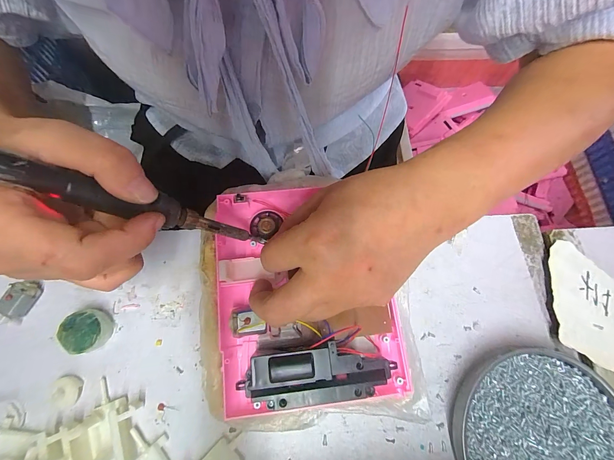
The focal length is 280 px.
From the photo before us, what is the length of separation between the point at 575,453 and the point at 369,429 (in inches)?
6.24

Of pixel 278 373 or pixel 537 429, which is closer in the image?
pixel 278 373

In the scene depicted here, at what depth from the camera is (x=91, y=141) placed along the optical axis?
13.7 cm

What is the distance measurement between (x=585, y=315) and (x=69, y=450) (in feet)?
1.413

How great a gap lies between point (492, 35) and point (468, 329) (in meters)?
0.236

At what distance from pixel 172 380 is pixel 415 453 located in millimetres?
204

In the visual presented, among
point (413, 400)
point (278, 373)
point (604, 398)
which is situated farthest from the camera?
point (604, 398)

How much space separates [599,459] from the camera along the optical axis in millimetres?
215

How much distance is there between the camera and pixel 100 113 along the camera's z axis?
2.119 ft

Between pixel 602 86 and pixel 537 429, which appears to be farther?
pixel 537 429

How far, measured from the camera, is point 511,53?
0.233 metres

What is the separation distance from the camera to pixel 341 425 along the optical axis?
226 millimetres

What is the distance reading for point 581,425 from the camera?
0.733 feet

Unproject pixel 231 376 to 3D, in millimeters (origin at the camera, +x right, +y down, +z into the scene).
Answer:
(-55, 106, 202)

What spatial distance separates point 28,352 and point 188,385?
0.445 ft

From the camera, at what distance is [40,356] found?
229 mm

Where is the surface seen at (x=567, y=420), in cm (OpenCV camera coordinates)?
(21.0, 15.4, 22.5)

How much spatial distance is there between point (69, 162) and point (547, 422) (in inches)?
14.65

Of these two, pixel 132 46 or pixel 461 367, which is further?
pixel 461 367

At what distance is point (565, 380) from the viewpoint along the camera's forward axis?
227 millimetres

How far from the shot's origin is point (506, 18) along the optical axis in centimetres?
18.9

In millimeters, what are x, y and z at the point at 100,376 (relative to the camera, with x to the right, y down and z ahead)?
(-167, 119, 226)

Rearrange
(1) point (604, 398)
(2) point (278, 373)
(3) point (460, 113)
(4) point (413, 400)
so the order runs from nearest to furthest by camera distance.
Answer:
(2) point (278, 373)
(4) point (413, 400)
(1) point (604, 398)
(3) point (460, 113)
